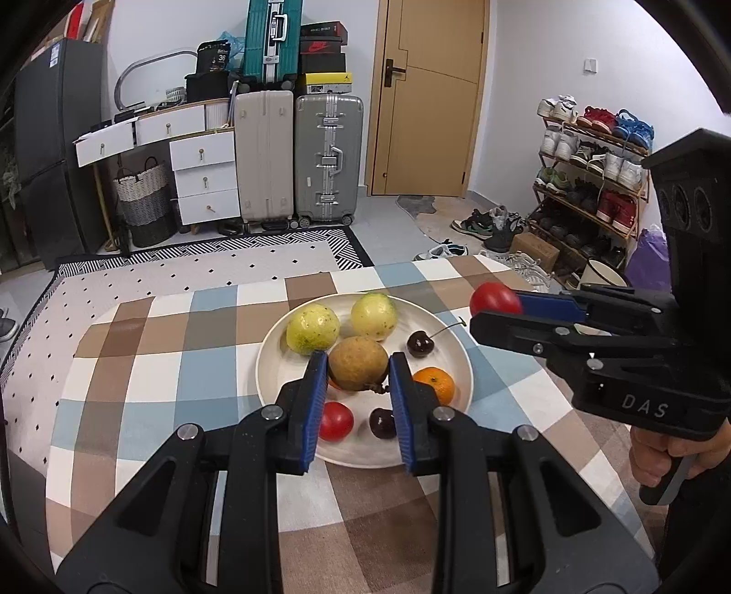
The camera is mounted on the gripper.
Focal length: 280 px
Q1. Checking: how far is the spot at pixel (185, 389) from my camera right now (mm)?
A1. Roughly 290 mm.

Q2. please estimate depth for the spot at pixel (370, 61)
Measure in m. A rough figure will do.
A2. Estimated at 1.99 m.

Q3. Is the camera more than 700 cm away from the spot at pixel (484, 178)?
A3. no

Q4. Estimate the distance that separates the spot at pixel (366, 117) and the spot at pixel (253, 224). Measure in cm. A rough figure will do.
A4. They're about 150 cm apart.

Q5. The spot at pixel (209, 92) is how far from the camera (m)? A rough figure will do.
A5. Somewhere near 1.33 m.

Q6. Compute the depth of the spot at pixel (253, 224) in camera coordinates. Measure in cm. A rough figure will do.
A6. 190 cm from the camera.

